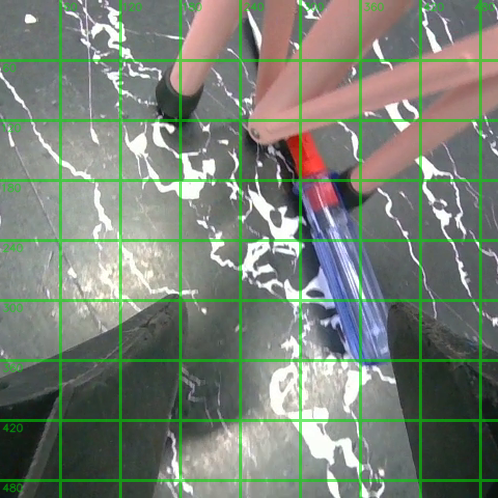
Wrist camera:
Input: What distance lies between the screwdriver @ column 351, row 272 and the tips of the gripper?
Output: Approximately 7.2 centimeters.
